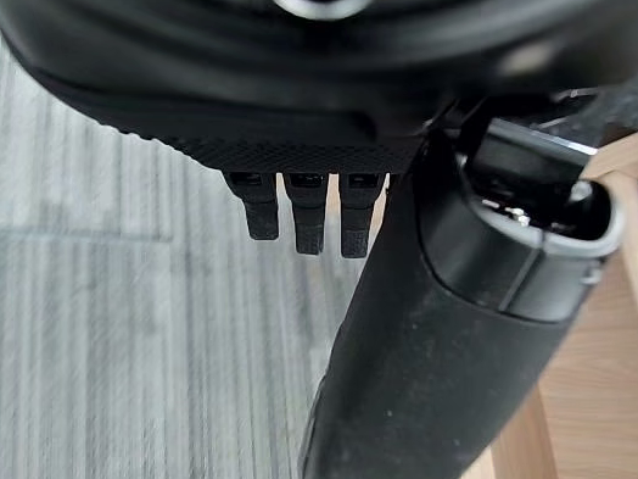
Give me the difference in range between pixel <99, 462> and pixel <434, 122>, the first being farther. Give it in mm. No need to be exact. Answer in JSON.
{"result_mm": 437}
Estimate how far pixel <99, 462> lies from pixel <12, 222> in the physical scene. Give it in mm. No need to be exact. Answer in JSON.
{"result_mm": 333}
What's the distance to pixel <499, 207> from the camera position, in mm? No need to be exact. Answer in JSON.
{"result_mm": 62}
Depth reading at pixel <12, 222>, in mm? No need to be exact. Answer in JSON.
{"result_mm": 520}
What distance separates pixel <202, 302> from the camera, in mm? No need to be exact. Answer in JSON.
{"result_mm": 606}
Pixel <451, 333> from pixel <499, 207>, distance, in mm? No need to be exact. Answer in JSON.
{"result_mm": 23}
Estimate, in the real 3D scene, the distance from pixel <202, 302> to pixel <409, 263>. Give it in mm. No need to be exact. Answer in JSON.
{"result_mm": 587}
